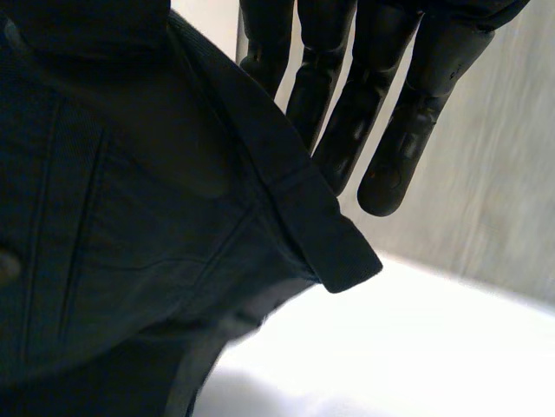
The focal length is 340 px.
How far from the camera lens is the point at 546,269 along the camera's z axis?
1.583 ft

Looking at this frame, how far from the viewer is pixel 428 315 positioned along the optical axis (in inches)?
17.35

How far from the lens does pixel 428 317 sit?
435 mm

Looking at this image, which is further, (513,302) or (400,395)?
(513,302)

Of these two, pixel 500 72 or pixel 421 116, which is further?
pixel 500 72

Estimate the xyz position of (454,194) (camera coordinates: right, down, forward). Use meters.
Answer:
(0.293, -0.019, 0.551)

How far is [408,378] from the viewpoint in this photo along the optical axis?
1.050 ft

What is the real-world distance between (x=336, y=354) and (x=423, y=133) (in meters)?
0.29

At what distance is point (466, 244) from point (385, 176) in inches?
20.42

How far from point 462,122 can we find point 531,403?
39.0cm

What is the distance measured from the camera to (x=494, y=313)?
0.47 m

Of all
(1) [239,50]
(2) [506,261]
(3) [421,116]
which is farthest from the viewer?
(1) [239,50]

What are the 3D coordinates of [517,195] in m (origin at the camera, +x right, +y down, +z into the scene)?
(0.356, -0.014, 0.496)

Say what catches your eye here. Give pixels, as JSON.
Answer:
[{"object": "shorts", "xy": [131, 261]}]

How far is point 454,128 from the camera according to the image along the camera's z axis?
0.54 metres

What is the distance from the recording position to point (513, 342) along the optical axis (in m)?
0.40

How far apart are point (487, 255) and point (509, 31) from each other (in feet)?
1.08

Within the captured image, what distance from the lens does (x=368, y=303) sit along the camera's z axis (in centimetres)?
46.2
